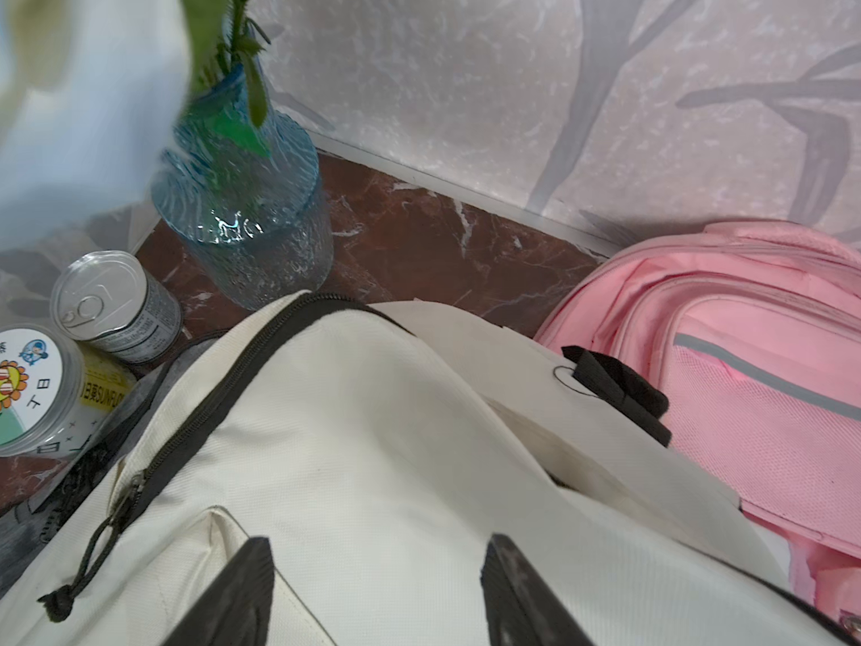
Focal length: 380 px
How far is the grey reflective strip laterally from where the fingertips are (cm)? right: 23.9 cm
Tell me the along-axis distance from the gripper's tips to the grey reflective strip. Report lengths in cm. around 20.2 cm
